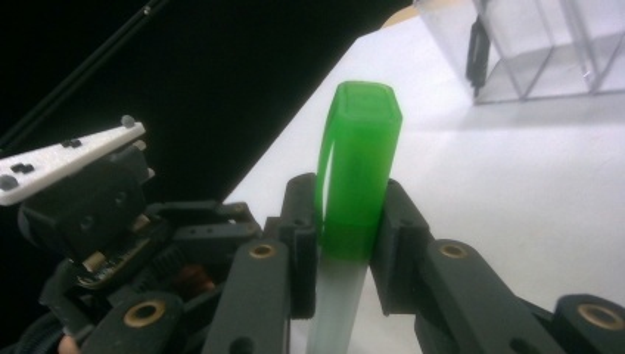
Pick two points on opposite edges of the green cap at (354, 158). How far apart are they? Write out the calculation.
True size ≈ 4.7 cm
Edge pixels: (333, 257), (372, 83)
Size in the image = √((372 − 333)² + (257 − 83)²) = 178 px
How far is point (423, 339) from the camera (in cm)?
7.2
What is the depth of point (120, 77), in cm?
106.6
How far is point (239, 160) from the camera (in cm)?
127.5
